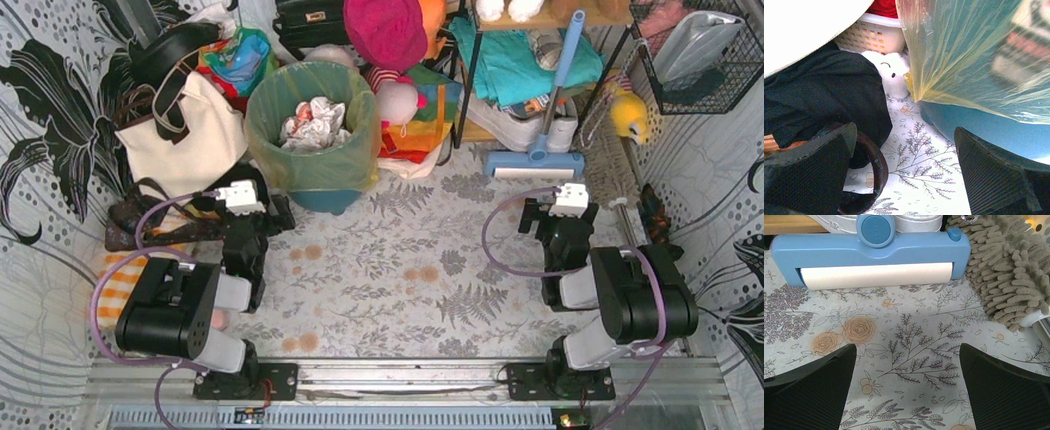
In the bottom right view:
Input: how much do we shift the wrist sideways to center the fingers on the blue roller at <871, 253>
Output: 4.1 cm left
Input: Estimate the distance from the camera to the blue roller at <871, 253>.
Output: 19.7 cm
